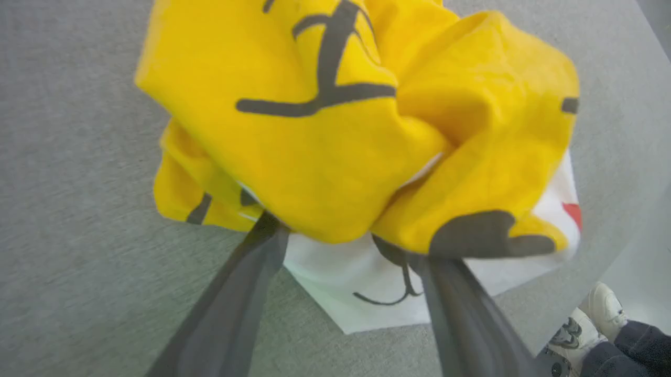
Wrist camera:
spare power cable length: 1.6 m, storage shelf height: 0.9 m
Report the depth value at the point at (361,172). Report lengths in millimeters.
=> 70 mm
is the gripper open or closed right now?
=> Open, fingers spread apart
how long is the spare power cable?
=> 1.6 m
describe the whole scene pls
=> A bunched-up yellow and white cloth with black markings and a bit of red lies on a grey surface. Two dark, blurry gripper fingers come in from the bottom edge. In the lower right corner there's part of what looks like someone's foot in patterned white footwear, next to dark fabric.
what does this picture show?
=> A gripper's two fingers reaching toward a crumpled yellow and white cloth with dark printed lines, on a grey surface.
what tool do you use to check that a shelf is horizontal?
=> A spirit level
